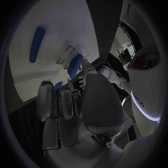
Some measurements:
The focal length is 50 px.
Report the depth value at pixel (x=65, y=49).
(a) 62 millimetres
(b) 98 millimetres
(b) 98 millimetres

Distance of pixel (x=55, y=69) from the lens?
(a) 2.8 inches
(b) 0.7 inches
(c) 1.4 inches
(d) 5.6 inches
(d) 5.6 inches

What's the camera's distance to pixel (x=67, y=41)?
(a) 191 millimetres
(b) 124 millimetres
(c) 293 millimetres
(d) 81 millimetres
(d) 81 millimetres

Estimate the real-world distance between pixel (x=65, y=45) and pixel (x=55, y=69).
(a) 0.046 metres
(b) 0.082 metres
(b) 0.082 metres

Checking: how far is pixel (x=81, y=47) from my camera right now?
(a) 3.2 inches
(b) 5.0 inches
(b) 5.0 inches

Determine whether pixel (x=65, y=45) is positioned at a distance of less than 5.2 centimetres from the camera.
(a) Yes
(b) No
(b) No

